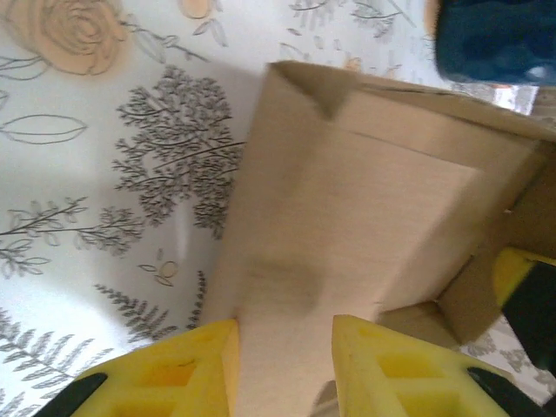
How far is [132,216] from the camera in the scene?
0.124 metres

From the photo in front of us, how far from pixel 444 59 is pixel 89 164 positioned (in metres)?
0.268

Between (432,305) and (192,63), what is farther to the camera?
(432,305)

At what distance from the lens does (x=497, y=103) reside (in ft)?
1.416

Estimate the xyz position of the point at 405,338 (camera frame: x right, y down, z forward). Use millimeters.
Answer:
(29, 29, 76)

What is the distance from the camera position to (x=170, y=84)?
0.399 ft

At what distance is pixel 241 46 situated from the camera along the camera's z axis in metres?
0.138

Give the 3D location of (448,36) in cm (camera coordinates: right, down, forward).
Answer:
(12.8, -12.9, 25.2)

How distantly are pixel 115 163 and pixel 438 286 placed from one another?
23.2 cm

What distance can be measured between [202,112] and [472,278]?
217 millimetres

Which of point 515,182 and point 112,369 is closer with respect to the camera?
point 112,369

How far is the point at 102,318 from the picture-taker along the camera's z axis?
4.93 inches

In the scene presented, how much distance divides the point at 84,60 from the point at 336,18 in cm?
12.7

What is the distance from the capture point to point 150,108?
0.118m

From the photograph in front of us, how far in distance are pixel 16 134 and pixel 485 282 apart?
26.4 cm

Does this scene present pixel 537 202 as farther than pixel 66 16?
Yes

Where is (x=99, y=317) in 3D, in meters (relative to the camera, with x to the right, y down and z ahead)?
(-0.066, 0.040, 0.125)

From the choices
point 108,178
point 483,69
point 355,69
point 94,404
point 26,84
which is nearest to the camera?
point 94,404

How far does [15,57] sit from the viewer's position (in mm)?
90

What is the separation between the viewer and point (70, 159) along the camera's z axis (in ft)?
0.344

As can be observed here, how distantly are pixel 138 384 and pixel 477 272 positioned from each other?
0.787 ft

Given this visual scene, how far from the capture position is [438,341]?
23.4 cm

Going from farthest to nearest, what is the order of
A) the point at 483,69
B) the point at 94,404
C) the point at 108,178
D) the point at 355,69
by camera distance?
the point at 483,69, the point at 355,69, the point at 108,178, the point at 94,404
